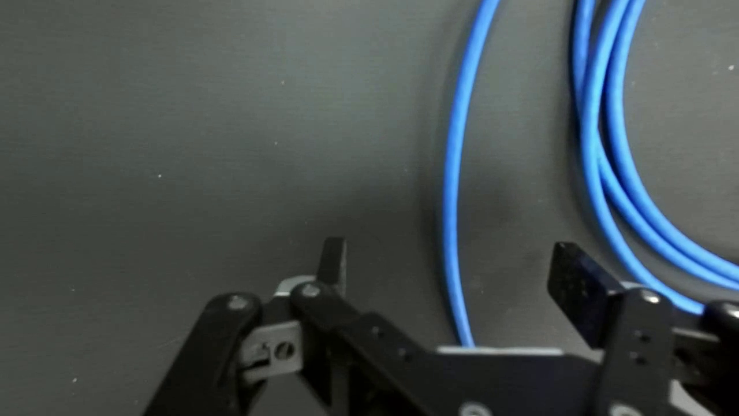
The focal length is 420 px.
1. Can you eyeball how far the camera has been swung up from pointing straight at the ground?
15 deg
